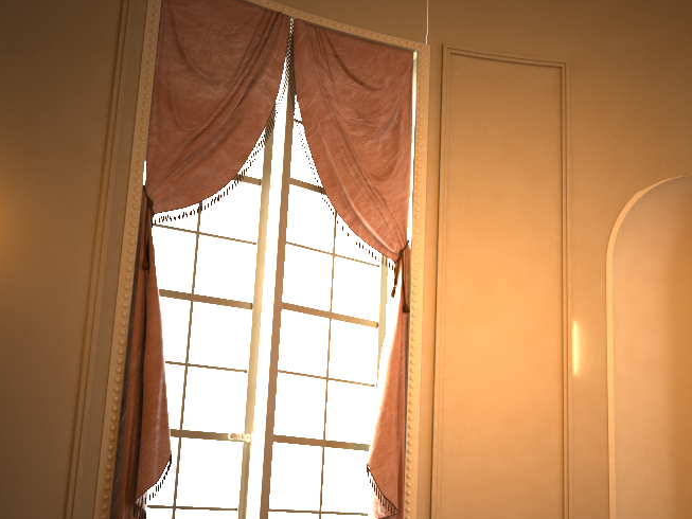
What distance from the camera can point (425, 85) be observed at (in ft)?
16.2

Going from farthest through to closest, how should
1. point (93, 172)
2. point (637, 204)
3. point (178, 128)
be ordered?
point (637, 204) → point (178, 128) → point (93, 172)

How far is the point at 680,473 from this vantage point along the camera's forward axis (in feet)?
15.7

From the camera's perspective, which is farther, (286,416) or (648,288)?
(648,288)

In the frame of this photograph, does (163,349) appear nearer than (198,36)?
Yes

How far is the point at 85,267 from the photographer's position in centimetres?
393

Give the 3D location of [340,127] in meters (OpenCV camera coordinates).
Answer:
(-0.02, -0.65, 4.74)

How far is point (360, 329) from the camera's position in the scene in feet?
15.4

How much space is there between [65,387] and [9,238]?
0.60 metres

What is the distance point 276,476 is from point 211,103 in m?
1.70

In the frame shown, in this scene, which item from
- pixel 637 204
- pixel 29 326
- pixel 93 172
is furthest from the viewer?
pixel 637 204

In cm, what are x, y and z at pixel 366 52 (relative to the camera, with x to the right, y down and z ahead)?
(11, -105, 491)

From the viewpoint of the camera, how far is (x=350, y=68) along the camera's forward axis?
482cm

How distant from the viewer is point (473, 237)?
474 cm

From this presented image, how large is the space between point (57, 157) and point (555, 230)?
93.7 inches

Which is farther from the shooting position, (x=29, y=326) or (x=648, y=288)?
(x=648, y=288)

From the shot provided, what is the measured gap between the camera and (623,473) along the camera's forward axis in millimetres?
4652

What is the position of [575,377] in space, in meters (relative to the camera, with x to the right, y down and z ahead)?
(1.14, 0.59, 4.57)

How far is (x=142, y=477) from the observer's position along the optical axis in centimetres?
371

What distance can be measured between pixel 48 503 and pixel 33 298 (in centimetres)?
78

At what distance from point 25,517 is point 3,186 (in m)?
1.24

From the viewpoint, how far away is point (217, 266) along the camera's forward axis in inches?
177

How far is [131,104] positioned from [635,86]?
2598mm
